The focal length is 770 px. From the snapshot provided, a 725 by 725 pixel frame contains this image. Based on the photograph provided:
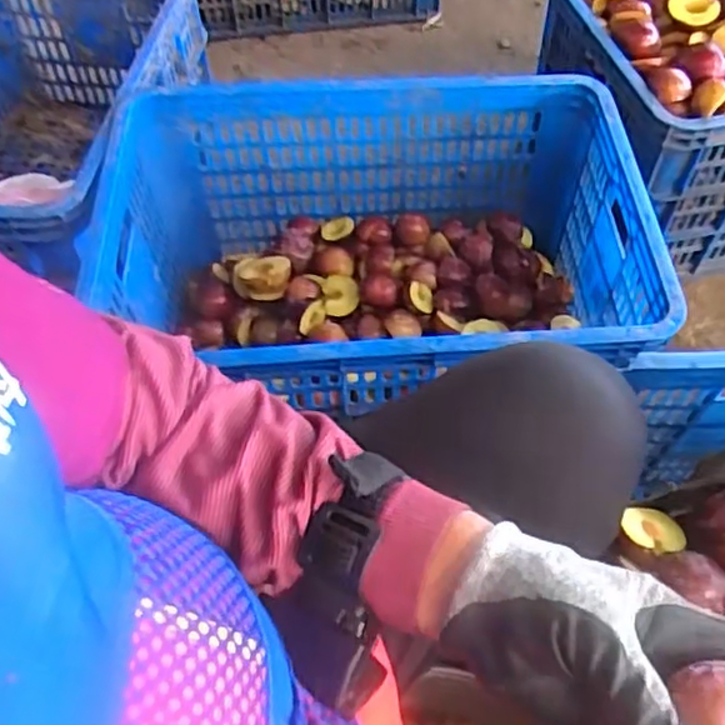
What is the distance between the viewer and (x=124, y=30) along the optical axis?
1.120 meters

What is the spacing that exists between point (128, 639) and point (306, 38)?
1304 mm

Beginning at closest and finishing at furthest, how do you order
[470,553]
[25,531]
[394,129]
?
[25,531] < [470,553] < [394,129]

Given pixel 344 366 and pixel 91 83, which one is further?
pixel 91 83

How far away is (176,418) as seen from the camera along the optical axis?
387 mm

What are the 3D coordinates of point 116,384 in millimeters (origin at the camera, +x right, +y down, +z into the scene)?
(-110, 9, 361)

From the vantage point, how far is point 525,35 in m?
1.370

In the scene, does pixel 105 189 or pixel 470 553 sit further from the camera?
pixel 105 189

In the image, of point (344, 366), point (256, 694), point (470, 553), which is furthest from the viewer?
point (344, 366)

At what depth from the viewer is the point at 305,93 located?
2.778 feet

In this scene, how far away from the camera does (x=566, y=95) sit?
835 millimetres

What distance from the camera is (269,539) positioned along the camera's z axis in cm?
37.3

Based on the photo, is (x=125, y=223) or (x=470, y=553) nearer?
(x=470, y=553)

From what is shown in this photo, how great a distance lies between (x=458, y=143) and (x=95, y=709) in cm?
78.9

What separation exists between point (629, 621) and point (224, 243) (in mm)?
810

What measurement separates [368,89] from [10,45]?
0.619 meters

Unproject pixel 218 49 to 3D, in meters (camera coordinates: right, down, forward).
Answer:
(-0.251, -0.550, 1.334)

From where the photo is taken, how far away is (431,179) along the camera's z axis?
96.1 cm

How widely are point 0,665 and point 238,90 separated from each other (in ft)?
2.390

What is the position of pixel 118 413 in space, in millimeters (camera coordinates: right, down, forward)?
(-110, 22, 362)

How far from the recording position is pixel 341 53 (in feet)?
4.630

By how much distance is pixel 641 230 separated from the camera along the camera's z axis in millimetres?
944

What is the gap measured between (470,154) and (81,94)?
0.659m
